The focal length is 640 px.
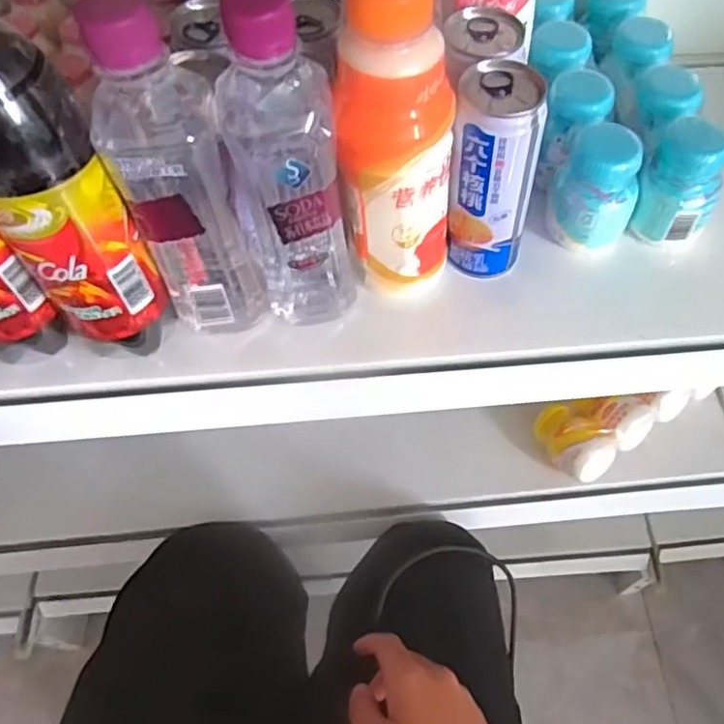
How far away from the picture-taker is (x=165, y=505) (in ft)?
2.339

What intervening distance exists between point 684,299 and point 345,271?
0.931ft

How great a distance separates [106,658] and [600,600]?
0.739 m

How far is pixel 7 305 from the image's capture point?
1.231 ft

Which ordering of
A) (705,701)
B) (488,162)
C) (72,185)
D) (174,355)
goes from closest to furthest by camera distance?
1. (72,185)
2. (488,162)
3. (174,355)
4. (705,701)

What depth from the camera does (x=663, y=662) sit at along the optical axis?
36.62 inches

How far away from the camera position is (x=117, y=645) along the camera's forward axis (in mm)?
543

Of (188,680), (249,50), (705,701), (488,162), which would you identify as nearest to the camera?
(249,50)

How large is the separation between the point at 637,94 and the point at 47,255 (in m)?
0.384

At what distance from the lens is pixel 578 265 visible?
1.477 feet

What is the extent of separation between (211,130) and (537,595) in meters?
0.887

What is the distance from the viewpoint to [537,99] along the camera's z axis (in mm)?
340

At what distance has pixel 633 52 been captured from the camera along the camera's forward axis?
17.11 inches

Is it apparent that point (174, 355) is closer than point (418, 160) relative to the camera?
No

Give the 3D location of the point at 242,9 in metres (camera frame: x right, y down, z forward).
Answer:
(-0.048, -0.145, 0.269)

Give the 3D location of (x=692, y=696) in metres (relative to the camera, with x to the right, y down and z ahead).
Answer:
(0.502, 0.508, 0.911)

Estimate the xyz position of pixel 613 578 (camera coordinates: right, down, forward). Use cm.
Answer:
(40.3, 34.7, 97.7)

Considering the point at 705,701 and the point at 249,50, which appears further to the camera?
the point at 705,701

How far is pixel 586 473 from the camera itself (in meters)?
0.610

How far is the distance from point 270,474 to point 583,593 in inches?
22.03

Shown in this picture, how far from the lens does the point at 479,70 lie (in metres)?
0.350

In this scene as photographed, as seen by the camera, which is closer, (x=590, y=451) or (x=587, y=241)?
(x=587, y=241)

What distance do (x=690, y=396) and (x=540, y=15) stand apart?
400 mm
